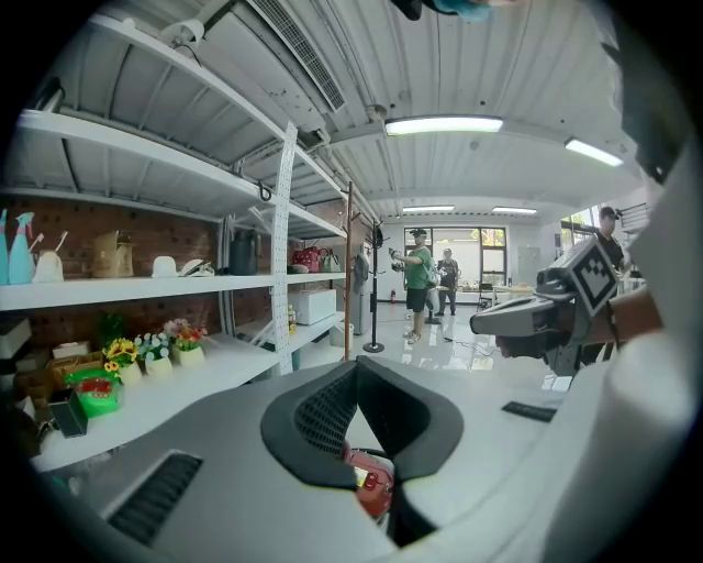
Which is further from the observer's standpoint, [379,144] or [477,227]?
[477,227]

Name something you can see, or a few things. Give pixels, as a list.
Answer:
- red vacuum (375, 490)

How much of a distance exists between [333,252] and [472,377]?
250.1 centimetres

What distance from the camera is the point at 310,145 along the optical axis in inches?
63.81

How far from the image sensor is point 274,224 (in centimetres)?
78.2

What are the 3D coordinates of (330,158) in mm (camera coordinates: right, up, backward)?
(-290, 1542, -1773)

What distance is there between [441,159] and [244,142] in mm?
2751

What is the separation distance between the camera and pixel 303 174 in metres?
1.18

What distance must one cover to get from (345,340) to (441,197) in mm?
3510

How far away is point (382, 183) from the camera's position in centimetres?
303.9

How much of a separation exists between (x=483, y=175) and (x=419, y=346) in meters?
3.27

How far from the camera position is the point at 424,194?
3.12 m

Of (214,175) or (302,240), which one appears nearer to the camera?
(214,175)

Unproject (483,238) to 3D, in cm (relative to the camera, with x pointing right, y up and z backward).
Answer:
(416.7, 141.9, -439.6)

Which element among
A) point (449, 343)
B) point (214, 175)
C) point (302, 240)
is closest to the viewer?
point (214, 175)

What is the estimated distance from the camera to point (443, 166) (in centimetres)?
229.8

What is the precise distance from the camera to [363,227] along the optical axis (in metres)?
4.41

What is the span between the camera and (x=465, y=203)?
3618 mm
